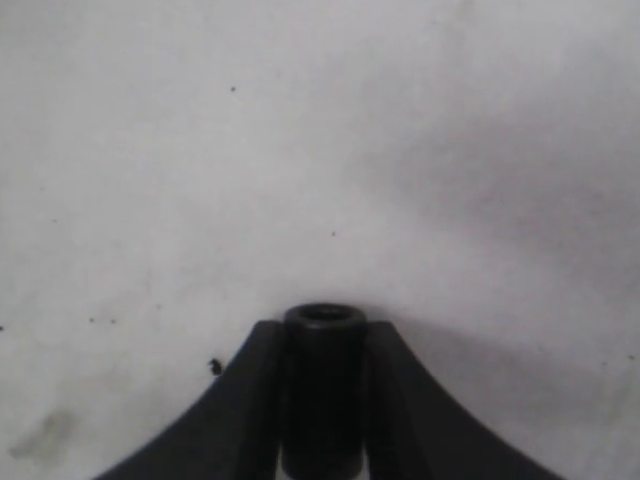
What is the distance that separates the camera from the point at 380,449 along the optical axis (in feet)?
0.318

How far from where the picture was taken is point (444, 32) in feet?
0.411

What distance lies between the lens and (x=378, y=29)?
126 mm

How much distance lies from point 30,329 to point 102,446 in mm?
34

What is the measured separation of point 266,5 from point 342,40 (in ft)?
0.065

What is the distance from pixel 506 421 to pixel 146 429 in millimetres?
90

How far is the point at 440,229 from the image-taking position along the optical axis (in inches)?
5.15

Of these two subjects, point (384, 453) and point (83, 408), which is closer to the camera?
point (384, 453)

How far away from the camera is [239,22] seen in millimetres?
126

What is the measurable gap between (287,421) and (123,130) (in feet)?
0.255

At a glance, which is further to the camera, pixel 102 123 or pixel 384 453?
pixel 102 123

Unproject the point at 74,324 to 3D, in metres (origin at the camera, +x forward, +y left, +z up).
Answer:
(0.135, 0.061, -0.021)

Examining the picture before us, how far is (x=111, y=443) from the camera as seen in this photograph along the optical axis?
0.138m

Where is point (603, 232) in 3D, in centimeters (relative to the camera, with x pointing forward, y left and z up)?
(13.0, -6.9, 0.2)

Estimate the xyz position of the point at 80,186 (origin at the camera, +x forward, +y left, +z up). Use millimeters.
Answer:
(131, 58, 13)

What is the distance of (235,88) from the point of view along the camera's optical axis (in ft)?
0.419

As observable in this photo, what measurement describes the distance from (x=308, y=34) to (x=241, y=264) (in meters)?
0.058

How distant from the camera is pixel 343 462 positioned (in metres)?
0.110

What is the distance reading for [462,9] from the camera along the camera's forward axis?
0.125m

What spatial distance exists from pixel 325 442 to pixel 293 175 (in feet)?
0.198
